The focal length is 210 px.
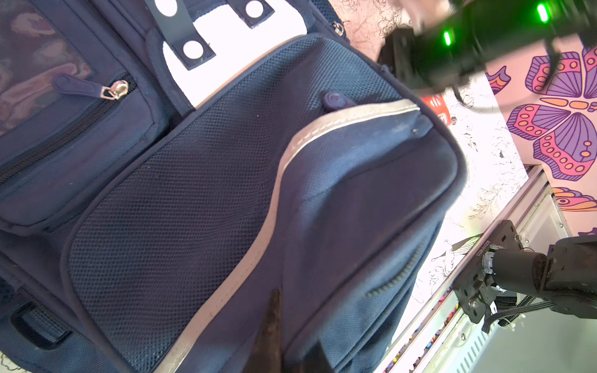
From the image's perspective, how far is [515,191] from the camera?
47.6cm

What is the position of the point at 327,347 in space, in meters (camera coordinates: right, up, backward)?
(0.009, -0.045, -0.065)

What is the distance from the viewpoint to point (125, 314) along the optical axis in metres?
0.12

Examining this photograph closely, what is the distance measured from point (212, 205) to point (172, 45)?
11.0cm

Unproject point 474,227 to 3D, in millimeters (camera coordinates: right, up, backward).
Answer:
(319, -70, -405)

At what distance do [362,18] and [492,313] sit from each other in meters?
0.52

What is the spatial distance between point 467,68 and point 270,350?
251 millimetres

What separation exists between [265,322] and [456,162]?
3.33 inches

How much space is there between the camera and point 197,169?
0.14m

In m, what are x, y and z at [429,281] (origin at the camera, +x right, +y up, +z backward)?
(0.203, -0.138, -0.343)

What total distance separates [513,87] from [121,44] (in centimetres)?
72.5

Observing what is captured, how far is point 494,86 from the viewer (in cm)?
53.0

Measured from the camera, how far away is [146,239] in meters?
0.13

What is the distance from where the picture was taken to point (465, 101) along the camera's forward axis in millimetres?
440

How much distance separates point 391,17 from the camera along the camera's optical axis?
0.38 m

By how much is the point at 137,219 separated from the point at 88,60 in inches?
4.13

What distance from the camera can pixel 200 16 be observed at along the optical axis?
0.496 ft

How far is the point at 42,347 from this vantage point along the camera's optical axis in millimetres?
124

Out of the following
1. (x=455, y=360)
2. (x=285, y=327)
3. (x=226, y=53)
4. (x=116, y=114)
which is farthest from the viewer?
(x=455, y=360)

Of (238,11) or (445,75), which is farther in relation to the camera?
(445,75)

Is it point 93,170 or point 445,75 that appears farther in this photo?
point 445,75

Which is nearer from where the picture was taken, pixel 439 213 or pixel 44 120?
pixel 439 213

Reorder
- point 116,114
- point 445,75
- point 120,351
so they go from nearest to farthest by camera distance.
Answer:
point 120,351
point 116,114
point 445,75
